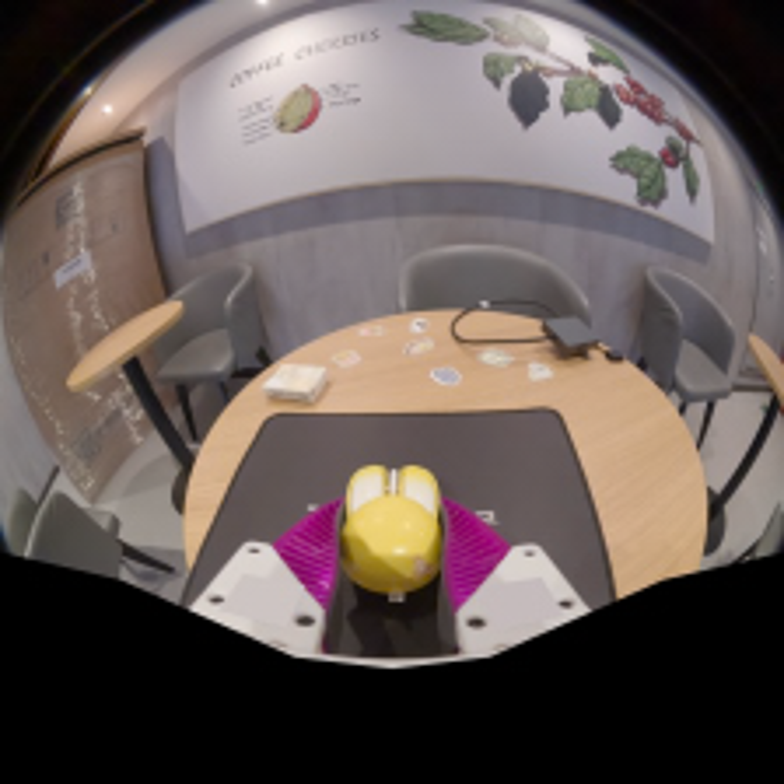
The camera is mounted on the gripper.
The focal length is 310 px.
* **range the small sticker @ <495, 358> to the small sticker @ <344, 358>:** 194 mm.
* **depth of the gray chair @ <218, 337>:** 1441 mm.
